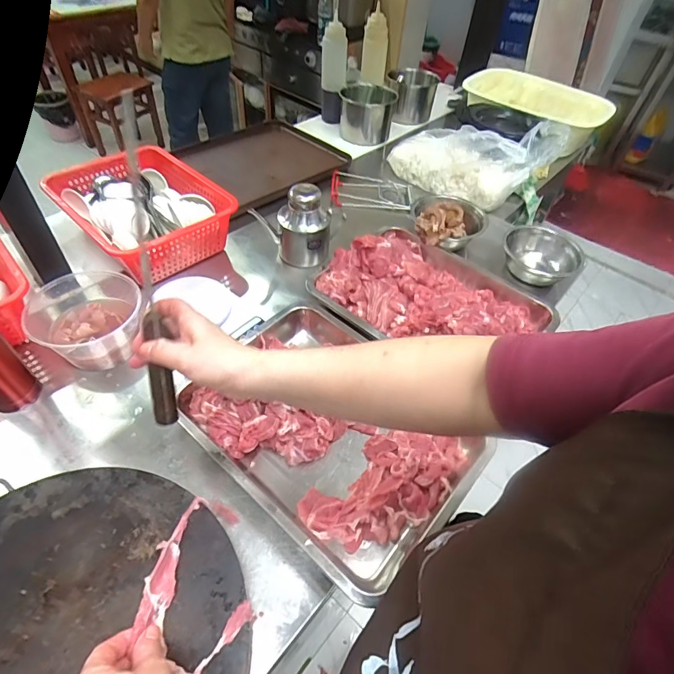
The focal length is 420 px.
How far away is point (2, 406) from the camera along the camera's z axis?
516 mm

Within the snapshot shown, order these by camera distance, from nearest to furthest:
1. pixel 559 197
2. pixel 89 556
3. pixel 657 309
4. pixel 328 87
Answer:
1. pixel 89 556
2. pixel 328 87
3. pixel 657 309
4. pixel 559 197

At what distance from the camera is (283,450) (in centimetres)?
51.7

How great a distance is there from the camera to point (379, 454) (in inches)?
20.45

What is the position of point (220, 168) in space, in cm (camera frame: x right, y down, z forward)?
(-25.4, -36.7, 91.0)

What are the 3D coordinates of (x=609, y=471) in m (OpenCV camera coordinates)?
(0.120, 0.059, 0.184)

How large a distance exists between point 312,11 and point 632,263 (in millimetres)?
1867

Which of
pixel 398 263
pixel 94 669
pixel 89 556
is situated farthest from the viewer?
pixel 398 263

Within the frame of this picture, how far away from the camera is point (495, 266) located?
82.6cm

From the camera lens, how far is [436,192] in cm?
95.0

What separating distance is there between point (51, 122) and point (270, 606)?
276.2 centimetres

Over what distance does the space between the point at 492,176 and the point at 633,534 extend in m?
0.88

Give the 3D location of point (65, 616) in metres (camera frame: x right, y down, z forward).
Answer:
(-0.240, 0.247, 0.370)

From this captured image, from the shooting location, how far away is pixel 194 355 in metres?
0.36

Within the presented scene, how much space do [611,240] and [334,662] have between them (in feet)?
7.82

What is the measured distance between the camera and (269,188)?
3.061 feet

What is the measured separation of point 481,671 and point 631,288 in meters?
2.24

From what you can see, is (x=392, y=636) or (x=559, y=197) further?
(x=559, y=197)

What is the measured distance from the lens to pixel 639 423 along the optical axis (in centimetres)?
19.0

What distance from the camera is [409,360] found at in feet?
1.12

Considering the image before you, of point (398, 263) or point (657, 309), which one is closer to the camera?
point (398, 263)

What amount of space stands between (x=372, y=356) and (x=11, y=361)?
45.1 cm

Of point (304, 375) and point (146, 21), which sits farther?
point (146, 21)
